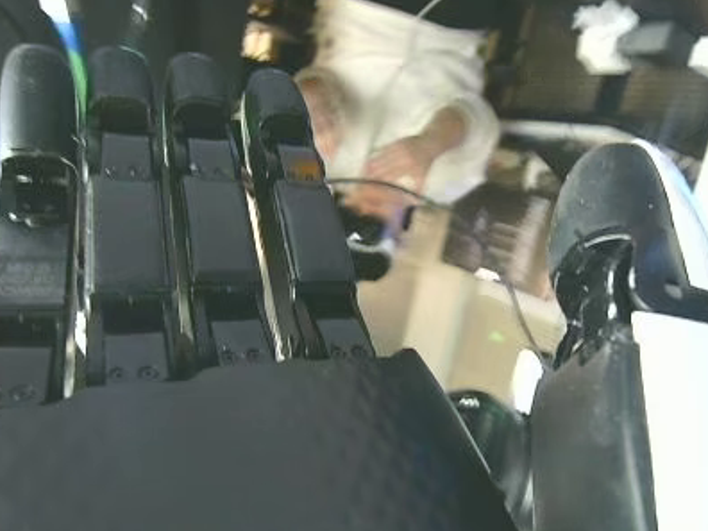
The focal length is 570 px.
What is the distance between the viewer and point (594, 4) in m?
0.898

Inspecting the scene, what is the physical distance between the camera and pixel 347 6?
3.910ft

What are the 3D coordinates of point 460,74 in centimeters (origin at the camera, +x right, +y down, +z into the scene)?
(23.3, -41.8, 128.4)

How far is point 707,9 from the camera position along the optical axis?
90.4 centimetres

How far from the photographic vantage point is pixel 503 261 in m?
1.991

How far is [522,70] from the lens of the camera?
1.584m

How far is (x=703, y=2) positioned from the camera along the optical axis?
88.8 cm

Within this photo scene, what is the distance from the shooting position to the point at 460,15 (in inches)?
48.03

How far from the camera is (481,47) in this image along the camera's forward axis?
4.256 ft

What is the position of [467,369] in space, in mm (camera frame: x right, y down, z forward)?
(416, 381, 2092)

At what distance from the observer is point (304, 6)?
123.7 cm
